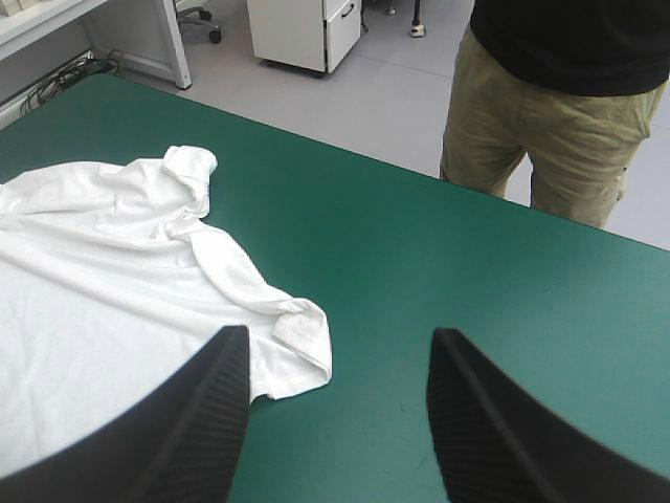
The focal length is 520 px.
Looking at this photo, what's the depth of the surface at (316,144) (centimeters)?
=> The depth is 87.1 centimeters.
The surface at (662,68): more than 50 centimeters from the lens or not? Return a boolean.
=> true
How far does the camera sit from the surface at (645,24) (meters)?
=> Roughly 0.689 meters from the viewpoint.
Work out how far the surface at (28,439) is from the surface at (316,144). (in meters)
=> My estimate is 0.567 meters.
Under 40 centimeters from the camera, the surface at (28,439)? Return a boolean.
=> false
